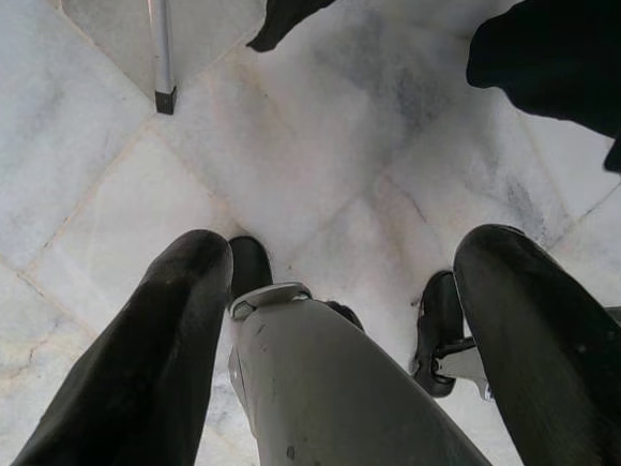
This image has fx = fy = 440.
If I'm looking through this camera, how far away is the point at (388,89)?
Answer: 25.4 in
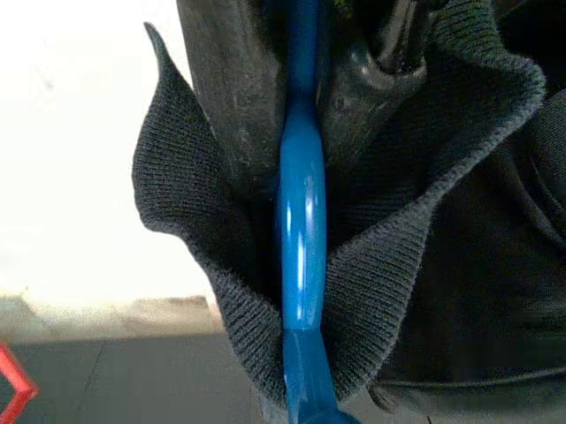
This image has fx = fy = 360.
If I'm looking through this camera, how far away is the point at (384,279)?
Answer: 3.0 in
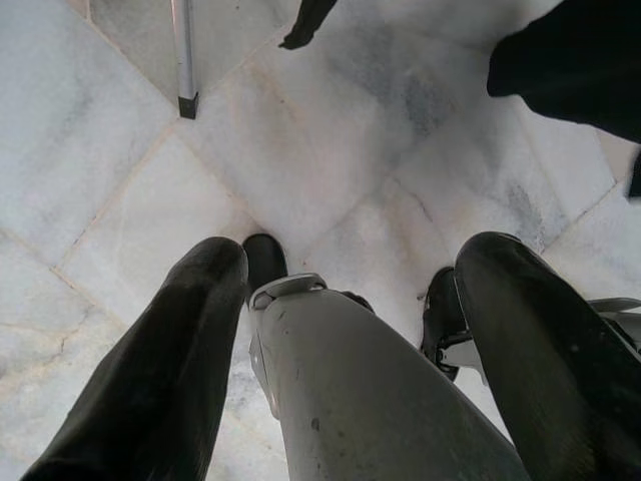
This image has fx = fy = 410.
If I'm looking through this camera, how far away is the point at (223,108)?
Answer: 23.7 in
